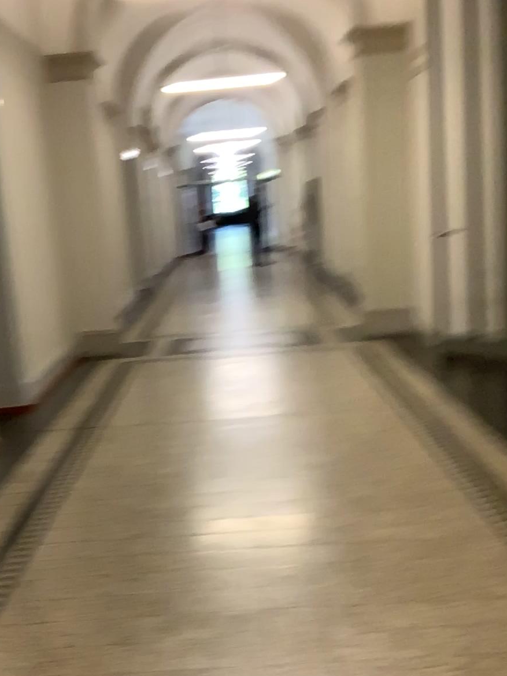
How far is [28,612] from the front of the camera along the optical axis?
3364 mm

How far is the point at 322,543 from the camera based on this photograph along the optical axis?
391 cm

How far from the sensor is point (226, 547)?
392 cm

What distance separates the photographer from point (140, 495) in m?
4.67

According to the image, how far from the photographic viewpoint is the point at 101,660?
297 cm

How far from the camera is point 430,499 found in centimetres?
439

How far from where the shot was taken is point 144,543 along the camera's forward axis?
401 centimetres

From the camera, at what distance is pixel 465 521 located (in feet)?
13.4
